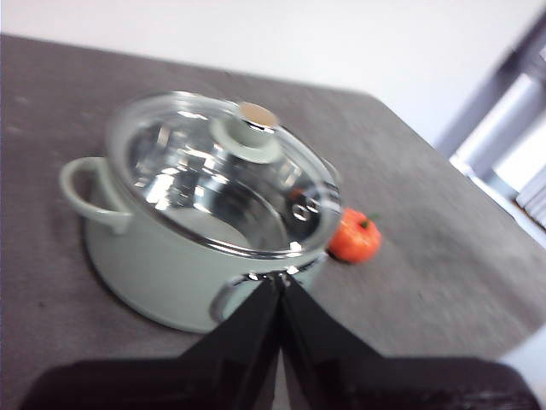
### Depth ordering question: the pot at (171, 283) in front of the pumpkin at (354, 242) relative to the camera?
Yes.

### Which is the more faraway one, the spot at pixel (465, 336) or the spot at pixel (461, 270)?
The spot at pixel (461, 270).

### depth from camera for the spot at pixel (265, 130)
350 millimeters.

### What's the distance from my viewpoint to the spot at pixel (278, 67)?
981 millimeters.

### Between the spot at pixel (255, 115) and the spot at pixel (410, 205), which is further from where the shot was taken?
The spot at pixel (410, 205).

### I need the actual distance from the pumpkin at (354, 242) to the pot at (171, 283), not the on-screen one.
292 millimeters.

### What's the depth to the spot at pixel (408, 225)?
714 millimeters.

